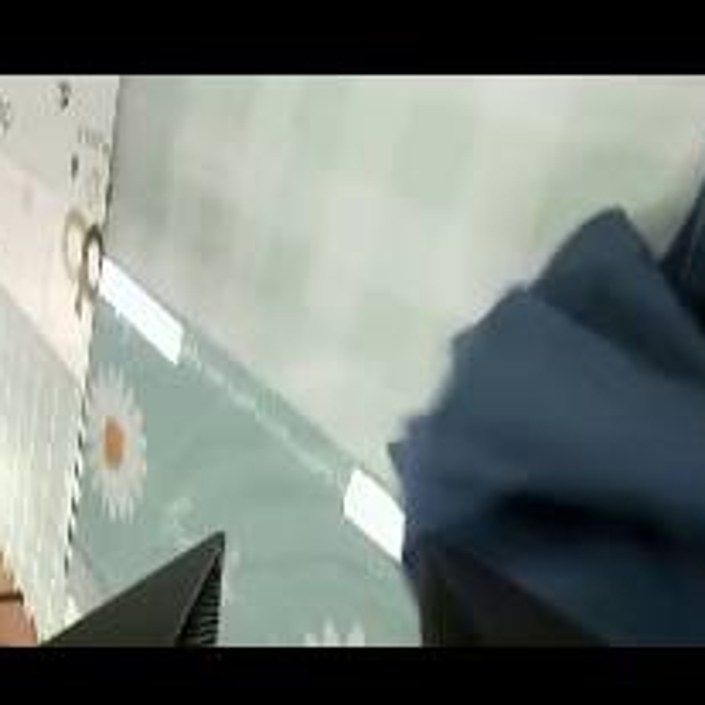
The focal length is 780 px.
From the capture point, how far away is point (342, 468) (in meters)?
0.35

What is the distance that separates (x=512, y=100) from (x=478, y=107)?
0.59 inches

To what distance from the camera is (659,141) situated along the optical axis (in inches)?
8.98

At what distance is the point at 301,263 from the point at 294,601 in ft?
0.56

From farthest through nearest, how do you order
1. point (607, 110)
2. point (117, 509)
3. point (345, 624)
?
1. point (117, 509)
2. point (345, 624)
3. point (607, 110)

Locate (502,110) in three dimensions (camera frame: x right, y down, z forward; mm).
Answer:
(50, -81, 271)

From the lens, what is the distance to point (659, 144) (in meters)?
0.23

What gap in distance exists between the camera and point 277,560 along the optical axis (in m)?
0.40

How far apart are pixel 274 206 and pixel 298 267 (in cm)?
3.6

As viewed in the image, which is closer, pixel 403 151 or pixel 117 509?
pixel 403 151

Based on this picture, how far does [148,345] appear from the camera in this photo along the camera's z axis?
1.679 feet

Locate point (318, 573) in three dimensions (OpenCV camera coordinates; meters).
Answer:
(-0.016, 0.107, 0.371)

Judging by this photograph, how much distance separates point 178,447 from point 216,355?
0.08 meters

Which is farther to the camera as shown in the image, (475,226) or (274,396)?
(274,396)

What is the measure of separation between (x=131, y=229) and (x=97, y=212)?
0.05 m

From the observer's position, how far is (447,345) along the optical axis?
0.969 ft

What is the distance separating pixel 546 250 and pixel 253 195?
0.18 m

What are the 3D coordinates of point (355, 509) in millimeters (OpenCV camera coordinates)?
(2, 70, 345)

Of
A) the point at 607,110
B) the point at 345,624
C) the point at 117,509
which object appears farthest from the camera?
the point at 117,509

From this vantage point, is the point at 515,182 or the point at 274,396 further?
the point at 274,396

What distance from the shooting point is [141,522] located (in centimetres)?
54.2

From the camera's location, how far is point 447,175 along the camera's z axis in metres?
0.29

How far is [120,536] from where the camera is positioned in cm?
57.4
